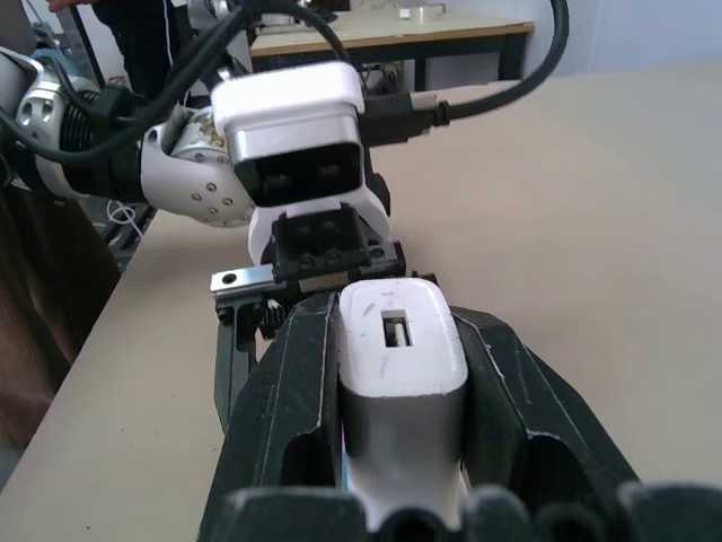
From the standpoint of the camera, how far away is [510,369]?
6.7cm

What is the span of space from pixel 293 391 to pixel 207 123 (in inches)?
8.71

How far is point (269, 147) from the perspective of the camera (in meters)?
0.131

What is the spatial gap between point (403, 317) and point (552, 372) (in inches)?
1.15

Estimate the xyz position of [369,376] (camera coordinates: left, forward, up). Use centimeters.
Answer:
(-0.3, 7.4, -1.8)

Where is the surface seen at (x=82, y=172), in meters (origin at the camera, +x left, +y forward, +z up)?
(0.146, 0.237, 0.053)

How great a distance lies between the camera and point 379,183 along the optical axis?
0.786ft

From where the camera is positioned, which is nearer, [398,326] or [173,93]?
[398,326]

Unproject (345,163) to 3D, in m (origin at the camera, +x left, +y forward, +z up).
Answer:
(0.003, 0.150, 0.036)

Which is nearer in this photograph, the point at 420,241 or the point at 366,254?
the point at 366,254

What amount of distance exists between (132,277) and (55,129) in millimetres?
93

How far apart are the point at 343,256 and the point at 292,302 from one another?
0.090 feet

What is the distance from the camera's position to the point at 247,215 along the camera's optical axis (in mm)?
264

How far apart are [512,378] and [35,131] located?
10.29 inches

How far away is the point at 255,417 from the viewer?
2.36 inches

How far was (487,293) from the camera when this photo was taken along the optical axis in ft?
0.751

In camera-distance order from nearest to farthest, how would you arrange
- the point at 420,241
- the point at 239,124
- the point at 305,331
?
the point at 305,331, the point at 239,124, the point at 420,241

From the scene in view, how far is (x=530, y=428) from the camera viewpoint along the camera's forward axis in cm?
5.9

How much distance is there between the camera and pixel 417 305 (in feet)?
0.289

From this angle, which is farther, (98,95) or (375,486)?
(98,95)

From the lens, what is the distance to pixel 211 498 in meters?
0.053

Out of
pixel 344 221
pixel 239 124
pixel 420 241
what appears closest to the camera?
pixel 239 124

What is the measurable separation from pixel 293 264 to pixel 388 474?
98 millimetres
